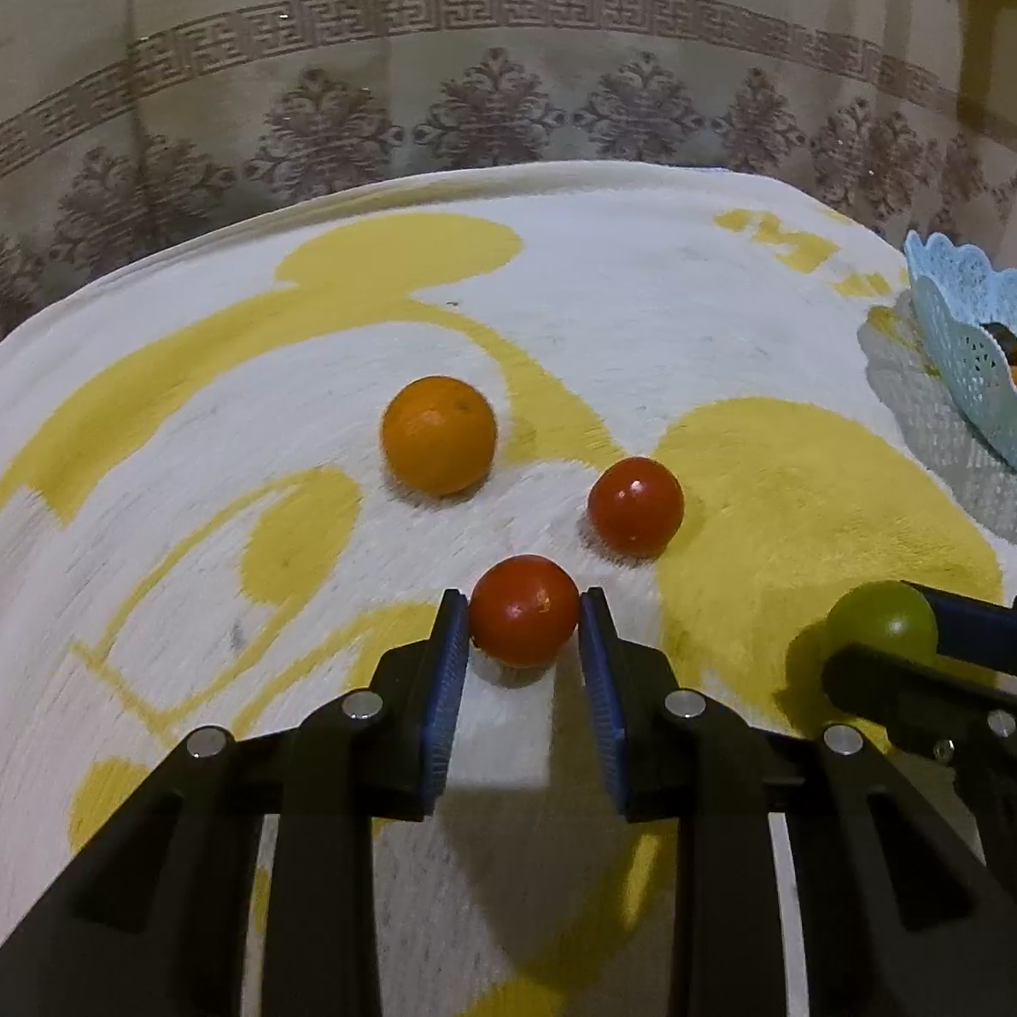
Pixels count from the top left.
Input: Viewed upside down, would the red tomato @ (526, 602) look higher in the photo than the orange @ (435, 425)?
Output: Yes
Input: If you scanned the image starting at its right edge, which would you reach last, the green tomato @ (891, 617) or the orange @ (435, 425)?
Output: The orange
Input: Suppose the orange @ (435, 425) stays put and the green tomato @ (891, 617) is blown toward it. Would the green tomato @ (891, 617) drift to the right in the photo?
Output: No
